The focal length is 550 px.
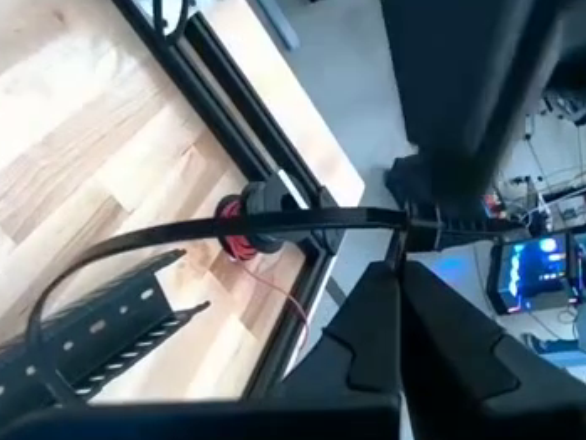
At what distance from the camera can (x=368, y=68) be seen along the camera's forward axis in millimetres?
2734

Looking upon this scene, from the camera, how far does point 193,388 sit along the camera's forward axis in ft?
1.517

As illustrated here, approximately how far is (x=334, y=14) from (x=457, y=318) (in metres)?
2.716

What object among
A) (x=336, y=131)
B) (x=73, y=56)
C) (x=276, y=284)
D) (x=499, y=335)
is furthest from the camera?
(x=336, y=131)

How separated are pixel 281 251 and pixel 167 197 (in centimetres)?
14.8

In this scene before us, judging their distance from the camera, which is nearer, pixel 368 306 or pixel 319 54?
pixel 368 306

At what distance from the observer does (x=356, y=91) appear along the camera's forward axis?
2.579 m

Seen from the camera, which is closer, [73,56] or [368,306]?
[368,306]

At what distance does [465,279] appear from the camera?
10.273 ft

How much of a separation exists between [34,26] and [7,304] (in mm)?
211

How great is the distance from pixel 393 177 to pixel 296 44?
838mm

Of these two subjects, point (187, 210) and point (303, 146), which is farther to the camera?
point (303, 146)

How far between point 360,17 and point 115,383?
2.714 meters

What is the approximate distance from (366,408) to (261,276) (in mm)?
523

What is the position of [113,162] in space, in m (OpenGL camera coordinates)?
(-0.144, 0.048, -0.454)

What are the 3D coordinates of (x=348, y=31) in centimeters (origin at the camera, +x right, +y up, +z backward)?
(28.2, 94.7, -266.2)

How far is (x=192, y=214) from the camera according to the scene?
505 millimetres

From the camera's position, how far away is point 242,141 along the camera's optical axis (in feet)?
1.824

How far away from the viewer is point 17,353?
357 mm

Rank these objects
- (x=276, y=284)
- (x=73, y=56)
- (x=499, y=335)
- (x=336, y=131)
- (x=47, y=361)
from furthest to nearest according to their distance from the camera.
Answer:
(x=336, y=131) > (x=276, y=284) > (x=73, y=56) > (x=47, y=361) > (x=499, y=335)

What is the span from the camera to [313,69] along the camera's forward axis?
2326 mm

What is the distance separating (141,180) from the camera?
472mm

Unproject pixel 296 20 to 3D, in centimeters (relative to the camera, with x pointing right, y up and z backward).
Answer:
(1.9, 85.6, -230.4)
